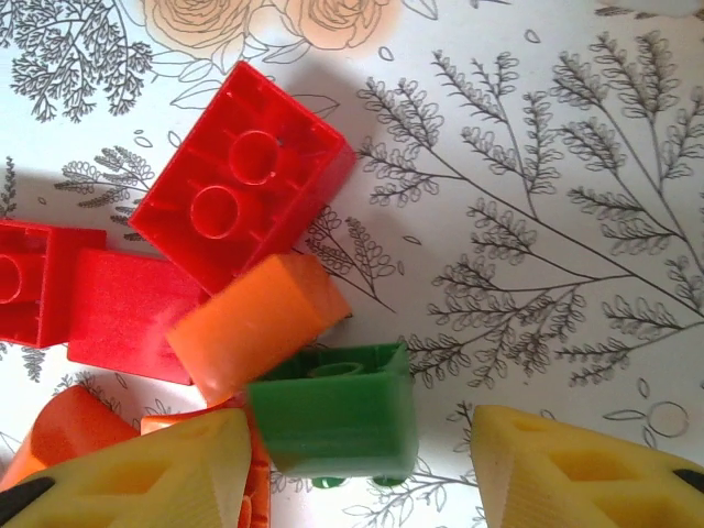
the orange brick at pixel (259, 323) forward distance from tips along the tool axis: 0.7 cm
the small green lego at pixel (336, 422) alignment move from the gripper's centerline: 0.5 cm left, 0.5 cm up
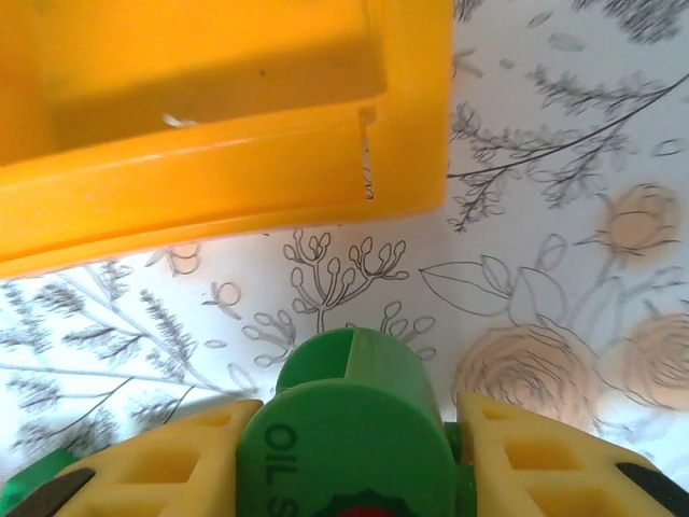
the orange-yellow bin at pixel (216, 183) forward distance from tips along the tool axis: 1.5 cm
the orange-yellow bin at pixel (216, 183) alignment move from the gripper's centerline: 2.8 cm left, 4.9 cm up
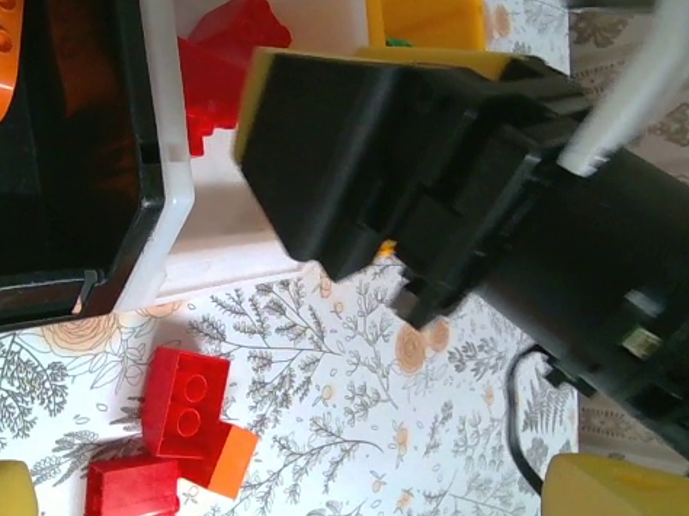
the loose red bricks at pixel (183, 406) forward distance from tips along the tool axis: 13.9 cm
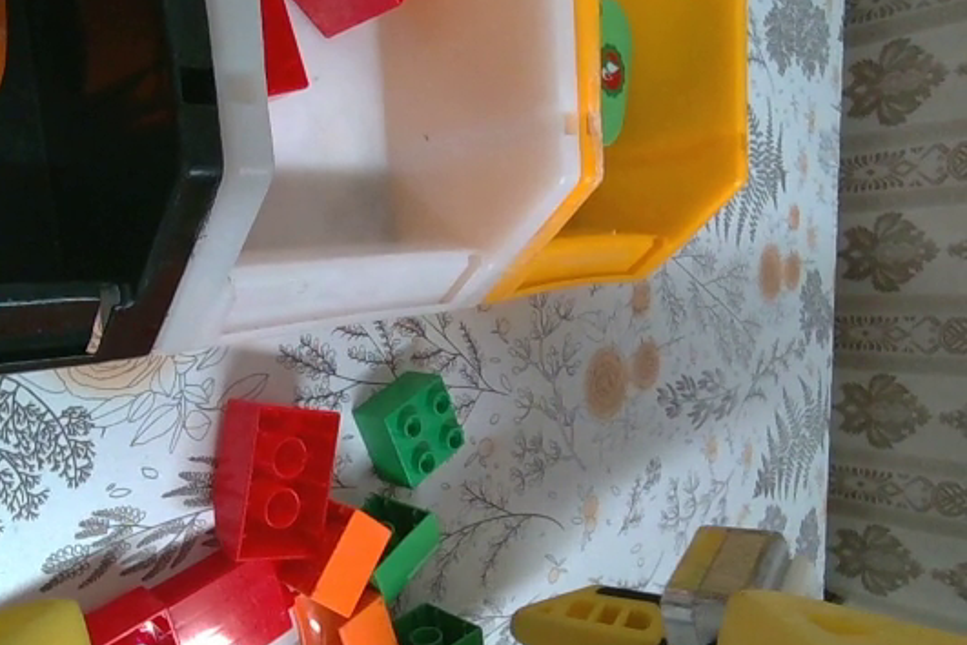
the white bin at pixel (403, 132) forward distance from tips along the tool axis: 19.8 cm
